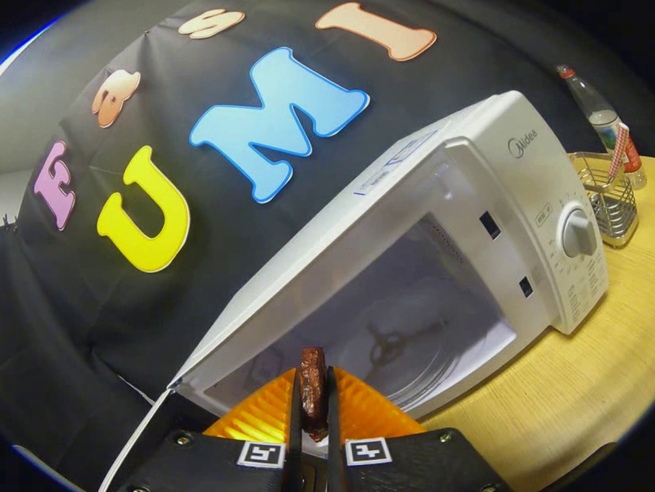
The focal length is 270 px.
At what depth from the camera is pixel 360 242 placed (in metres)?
0.139

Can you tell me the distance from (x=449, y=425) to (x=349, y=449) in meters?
0.215

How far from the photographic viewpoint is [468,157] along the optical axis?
4.71 inches

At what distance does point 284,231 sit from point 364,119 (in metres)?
0.313

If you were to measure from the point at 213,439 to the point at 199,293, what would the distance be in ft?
1.926

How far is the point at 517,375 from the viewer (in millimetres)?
178

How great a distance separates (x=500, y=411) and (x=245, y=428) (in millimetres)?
228

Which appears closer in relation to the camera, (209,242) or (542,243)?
(542,243)

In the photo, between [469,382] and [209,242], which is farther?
[209,242]

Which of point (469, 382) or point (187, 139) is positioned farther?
point (187, 139)

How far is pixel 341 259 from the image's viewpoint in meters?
0.141

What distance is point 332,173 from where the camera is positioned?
0.517m

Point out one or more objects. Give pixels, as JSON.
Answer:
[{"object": "microwave", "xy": [438, 247]}, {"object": "wooden table", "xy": [602, 385]}]

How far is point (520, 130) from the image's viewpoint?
10.1cm

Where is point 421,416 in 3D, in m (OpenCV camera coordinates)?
(0.105, 0.206, 0.220)

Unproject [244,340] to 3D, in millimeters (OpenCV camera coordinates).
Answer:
(-53, 68, 154)

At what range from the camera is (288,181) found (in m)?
0.530

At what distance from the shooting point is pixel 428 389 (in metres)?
0.220
